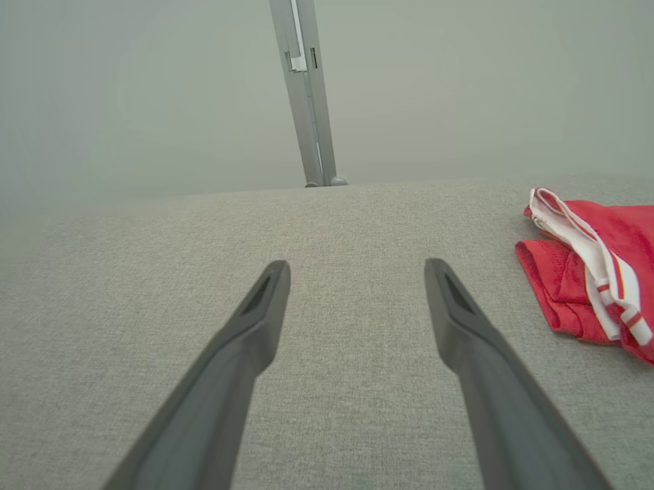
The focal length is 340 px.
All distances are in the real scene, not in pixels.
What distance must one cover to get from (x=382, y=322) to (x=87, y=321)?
0.788ft

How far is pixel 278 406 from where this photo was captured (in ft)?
0.66

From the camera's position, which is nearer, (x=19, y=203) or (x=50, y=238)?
(x=50, y=238)

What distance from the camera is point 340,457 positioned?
17.6cm

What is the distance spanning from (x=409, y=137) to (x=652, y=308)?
541 mm

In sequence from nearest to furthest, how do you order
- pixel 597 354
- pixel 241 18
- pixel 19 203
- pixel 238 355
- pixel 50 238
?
pixel 238 355
pixel 597 354
pixel 50 238
pixel 241 18
pixel 19 203

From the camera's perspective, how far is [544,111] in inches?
23.04

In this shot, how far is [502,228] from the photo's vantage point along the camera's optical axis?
30.7cm

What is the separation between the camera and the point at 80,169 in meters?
0.81

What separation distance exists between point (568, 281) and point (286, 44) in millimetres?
582

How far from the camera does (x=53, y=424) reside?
0.701 ft

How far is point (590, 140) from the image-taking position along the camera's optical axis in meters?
0.60

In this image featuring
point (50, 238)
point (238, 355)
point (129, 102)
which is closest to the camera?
point (238, 355)

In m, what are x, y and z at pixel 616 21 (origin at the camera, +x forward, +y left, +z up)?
(0.488, -0.455, 0.353)

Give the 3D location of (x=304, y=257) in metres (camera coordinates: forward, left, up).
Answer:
(0.308, 0.020, -0.011)

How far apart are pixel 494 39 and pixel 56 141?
0.92 metres

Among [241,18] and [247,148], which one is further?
[247,148]

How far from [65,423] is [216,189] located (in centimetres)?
62.7

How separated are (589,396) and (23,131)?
1082mm

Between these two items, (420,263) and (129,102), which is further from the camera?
(129,102)

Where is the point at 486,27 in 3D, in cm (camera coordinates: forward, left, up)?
(53.0, -26.0, 35.5)

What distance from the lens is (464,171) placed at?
0.68 metres

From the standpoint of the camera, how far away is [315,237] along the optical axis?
1.086 ft
